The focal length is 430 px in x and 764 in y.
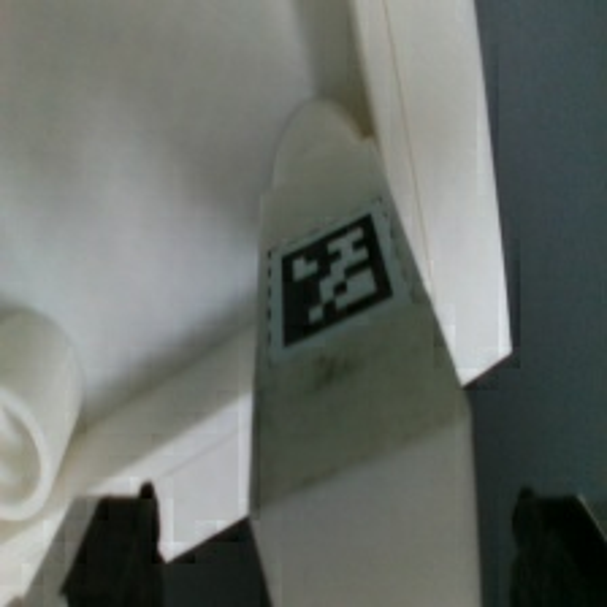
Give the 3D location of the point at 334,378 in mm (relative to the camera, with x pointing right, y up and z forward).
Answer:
(4, -8, 72)

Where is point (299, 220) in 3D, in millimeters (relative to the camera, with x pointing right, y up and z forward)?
(-2, 11, 105)

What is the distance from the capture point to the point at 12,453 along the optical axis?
149mm

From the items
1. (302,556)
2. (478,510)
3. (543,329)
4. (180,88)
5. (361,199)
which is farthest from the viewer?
(478,510)

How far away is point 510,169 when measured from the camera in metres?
0.150

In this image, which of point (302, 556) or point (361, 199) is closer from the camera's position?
point (302, 556)

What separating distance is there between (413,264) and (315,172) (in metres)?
0.042

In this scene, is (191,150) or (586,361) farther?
(586,361)

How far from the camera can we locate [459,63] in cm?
11.0

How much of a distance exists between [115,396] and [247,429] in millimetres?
60

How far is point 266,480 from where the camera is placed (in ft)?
0.211

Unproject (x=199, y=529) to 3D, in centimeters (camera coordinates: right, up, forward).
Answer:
(-3.9, -4.6, 15.3)

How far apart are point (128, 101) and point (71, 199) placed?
0.029m

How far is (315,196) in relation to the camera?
109 millimetres

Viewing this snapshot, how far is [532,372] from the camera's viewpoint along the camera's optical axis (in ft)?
0.576

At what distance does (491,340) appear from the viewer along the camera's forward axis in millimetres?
135

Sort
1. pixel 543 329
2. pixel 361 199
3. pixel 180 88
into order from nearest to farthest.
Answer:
1. pixel 361 199
2. pixel 180 88
3. pixel 543 329

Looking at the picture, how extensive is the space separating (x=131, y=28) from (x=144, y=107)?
14 mm

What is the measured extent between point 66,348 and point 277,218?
0.097 metres

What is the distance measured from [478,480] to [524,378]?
34 mm

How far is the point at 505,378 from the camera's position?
175 mm

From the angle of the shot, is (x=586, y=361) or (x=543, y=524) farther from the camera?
(x=586, y=361)

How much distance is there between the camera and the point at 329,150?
0.122m
